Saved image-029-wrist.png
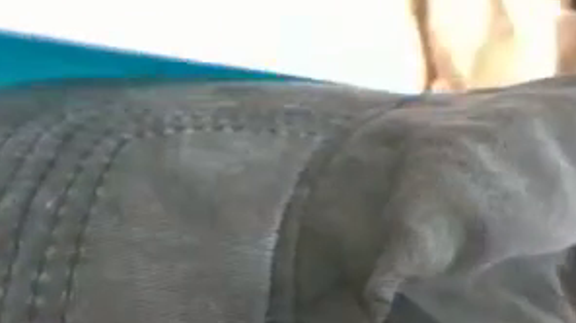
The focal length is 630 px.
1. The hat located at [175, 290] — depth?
10.8 centimetres
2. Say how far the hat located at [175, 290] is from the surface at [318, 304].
2.5 centimetres
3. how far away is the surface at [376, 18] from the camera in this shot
30.8 centimetres
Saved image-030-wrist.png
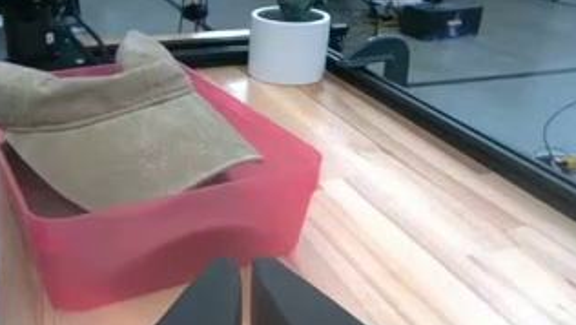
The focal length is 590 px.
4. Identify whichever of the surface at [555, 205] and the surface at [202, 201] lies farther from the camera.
the surface at [555, 205]
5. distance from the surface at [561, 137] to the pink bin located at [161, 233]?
270.6 centimetres
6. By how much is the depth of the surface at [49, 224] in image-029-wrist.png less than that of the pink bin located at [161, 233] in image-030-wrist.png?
21.5 centimetres
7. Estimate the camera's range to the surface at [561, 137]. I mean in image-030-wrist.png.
274.2 centimetres
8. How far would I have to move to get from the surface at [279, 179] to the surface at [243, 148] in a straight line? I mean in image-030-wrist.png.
4.3 centimetres
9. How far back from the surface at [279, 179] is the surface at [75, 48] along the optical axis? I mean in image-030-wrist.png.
34.6 centimetres
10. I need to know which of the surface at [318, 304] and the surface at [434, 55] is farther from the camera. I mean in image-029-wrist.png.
the surface at [434, 55]
